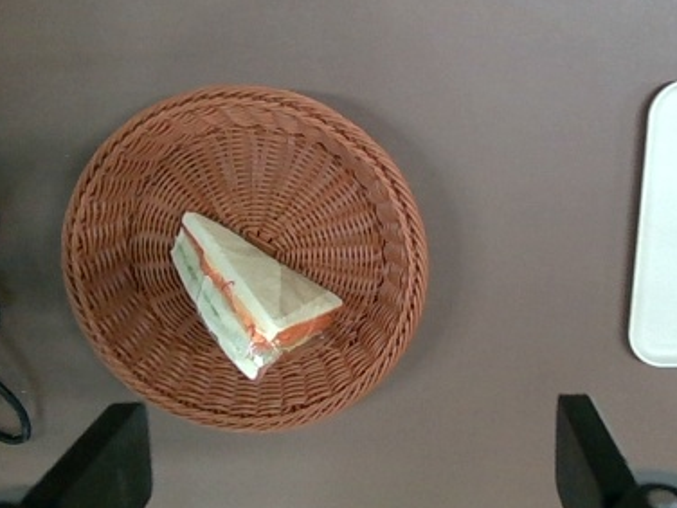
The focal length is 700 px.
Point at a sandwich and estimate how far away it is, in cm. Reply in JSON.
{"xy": [251, 296], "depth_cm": 51.9}
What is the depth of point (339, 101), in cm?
59.8
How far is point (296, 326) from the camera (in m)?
0.526
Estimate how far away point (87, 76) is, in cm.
58.5
